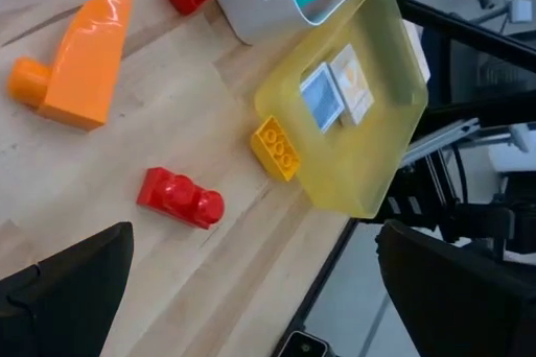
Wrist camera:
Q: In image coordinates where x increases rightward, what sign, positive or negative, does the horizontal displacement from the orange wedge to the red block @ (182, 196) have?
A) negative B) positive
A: B
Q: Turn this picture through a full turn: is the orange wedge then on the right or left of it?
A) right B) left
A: B
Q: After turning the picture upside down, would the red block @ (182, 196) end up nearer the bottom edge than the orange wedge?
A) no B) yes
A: A
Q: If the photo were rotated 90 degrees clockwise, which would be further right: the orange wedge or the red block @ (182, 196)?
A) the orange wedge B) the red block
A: A
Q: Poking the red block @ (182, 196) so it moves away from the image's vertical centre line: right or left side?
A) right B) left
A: A
